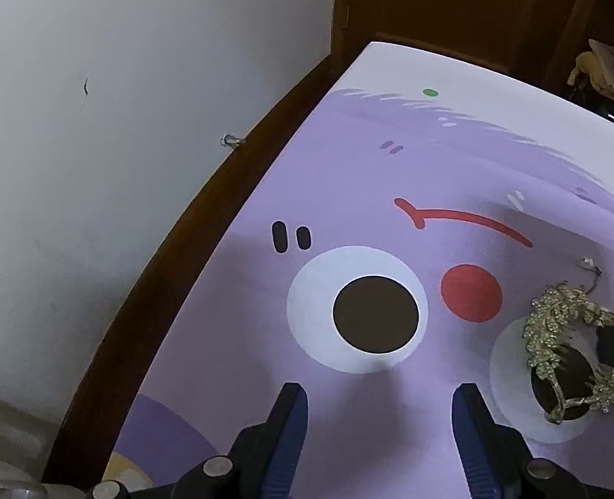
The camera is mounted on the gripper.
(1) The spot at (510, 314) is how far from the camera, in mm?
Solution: ~175mm.
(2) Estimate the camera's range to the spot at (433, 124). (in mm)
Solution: ~267mm.
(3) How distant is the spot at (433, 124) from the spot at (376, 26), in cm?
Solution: ~138.7cm.
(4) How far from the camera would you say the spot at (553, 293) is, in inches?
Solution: ~6.8in.
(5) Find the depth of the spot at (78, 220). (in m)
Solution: ~0.666m.
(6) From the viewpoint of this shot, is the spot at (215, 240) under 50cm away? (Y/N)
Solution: N.
